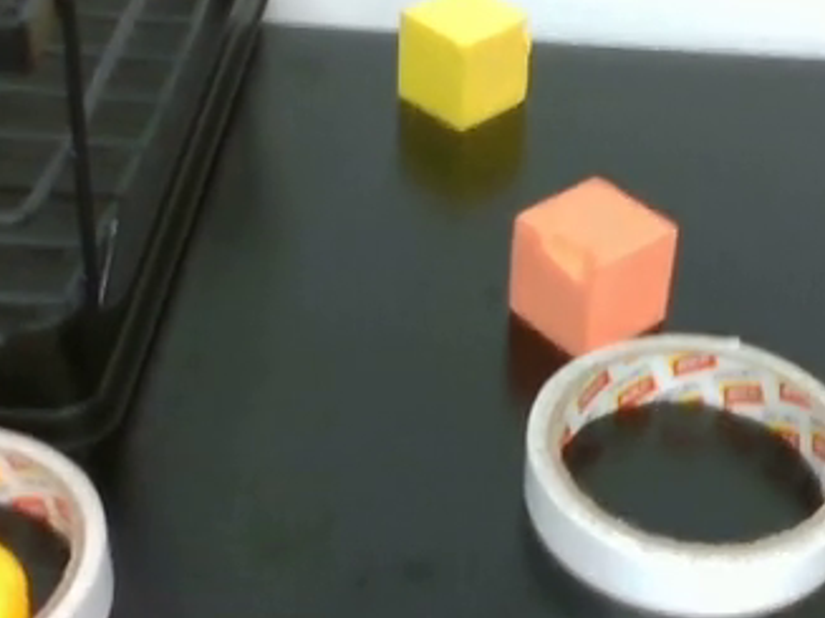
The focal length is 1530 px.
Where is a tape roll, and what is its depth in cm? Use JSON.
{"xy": [662, 576], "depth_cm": 43.2}
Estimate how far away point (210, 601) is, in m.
0.422
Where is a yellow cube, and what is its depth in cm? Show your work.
Pixel: (465, 41)
Edges: (399, 59), (528, 59)
Span in the image = 528 - 399 = 129 px
Real span ~ 5.3 cm
Distance from the camera = focal length * real span / span in the image = 1530 * 5.3 / 129 = 62.9 cm
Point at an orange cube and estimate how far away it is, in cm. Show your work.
Pixel: (594, 256)
Edges: (582, 353), (601, 180)
Span in the image = sqrt((601 - 582)**2 + (353 - 180)**2) = 174 px
Real span ~ 6.2 cm
Distance from the camera = focal length * real span / span in the image = 1530 * 6.2 / 174 = 54.5 cm
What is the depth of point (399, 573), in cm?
43.5
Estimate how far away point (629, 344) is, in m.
0.500
